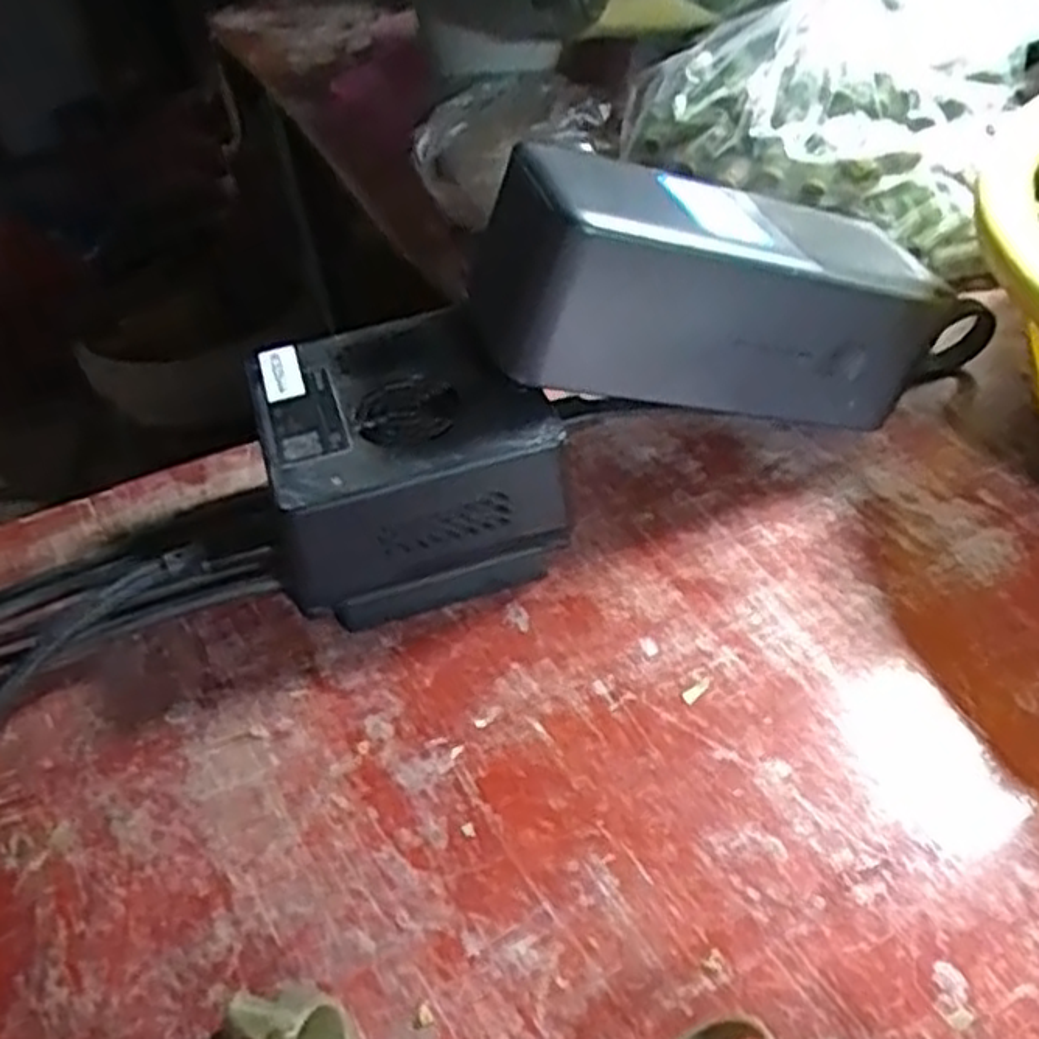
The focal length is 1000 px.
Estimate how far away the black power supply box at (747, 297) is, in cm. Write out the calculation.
Opposite edges: (479, 244), (926, 358)
True size ≈ 13.1 cm
Size in pixels = sqrt((926 - 479)^2 + (358 - 244)^2) = 461 px
Distance = focal length * true size / size in pixels = 1000 * 13.1 / 461 = 28.4 cm
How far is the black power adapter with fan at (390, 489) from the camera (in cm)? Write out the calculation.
Opposite edges: (273, 499), (565, 433)
True size ≈ 8.5 cm
Size in pixels = sqrt((565 - 273)^2 + (499 - 433)^2) = 299 px
Distance = focal length * true size / size in pixels = 1000 * 8.5 / 299 = 28.4 cm
